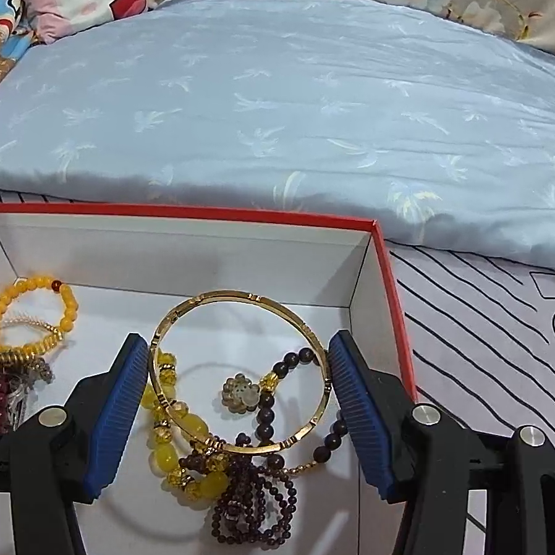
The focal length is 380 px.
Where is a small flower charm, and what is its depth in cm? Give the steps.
Pixel: (241, 396)
Edge pixels: (224, 383), (256, 407)
Span in pixels = sqrt((256 - 224)^2 + (407 - 383)^2) = 40 px
Physical span: about 1.9 cm
Distance = focal length * physical span / span in pixels = 380 * 1.9 / 40 = 18.1 cm
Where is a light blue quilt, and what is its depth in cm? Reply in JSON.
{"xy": [468, 139], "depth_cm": 31.6}
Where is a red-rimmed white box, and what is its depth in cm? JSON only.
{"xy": [131, 262], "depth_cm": 20.9}
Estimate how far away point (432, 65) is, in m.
0.50
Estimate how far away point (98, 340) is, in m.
0.20
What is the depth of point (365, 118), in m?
0.33
